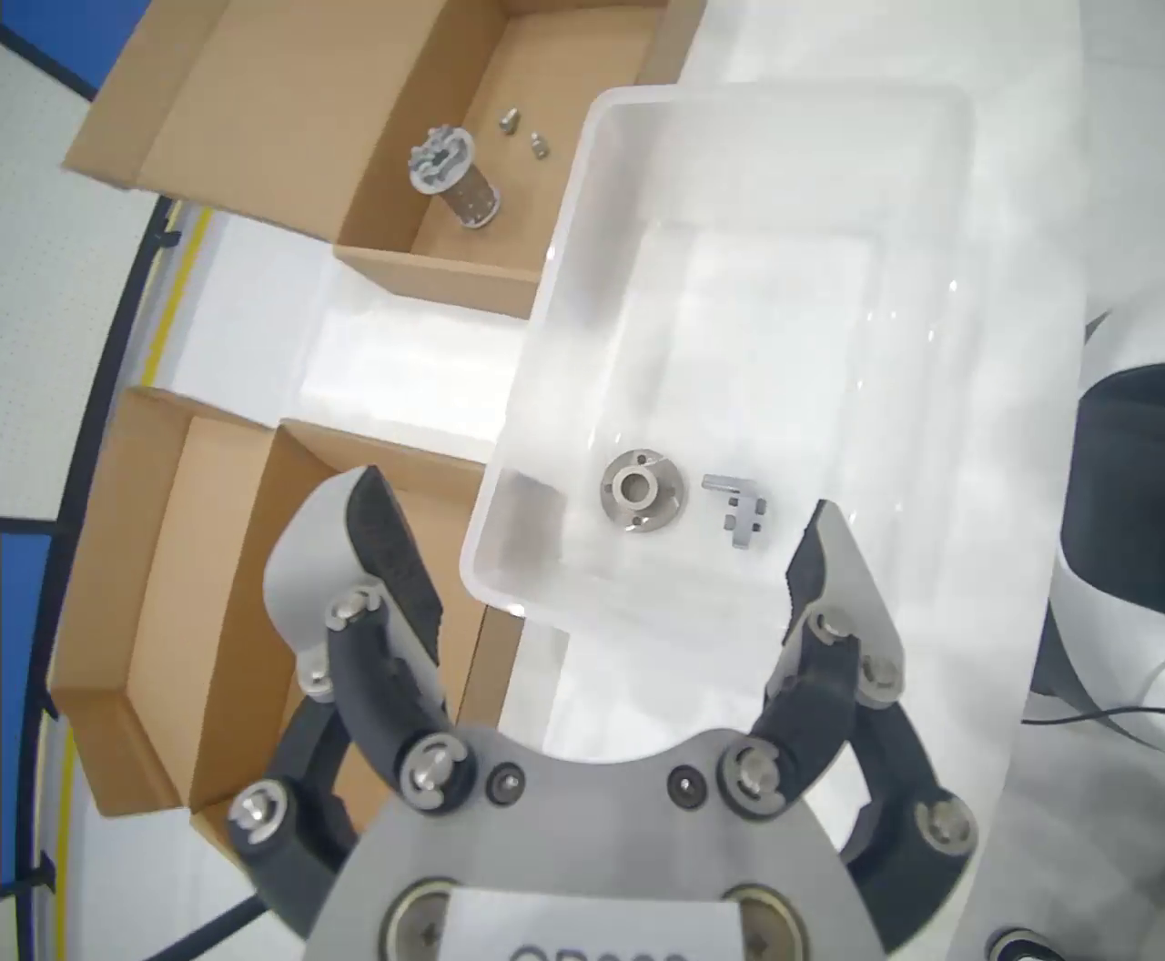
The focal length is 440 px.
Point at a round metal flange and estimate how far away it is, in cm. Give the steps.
Position in the image: (641, 489)
Edges: (642, 449), (642, 531)
Size in the image = 531 - 449 = 82 px
Physical size ≈ 5.4 cm
Depth = focal length * physical size / size in the image = 440 * 5.4 / 82 = 29.0 cm
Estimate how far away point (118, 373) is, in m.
1.326
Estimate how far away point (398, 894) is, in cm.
5.0
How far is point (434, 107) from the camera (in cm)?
36.5
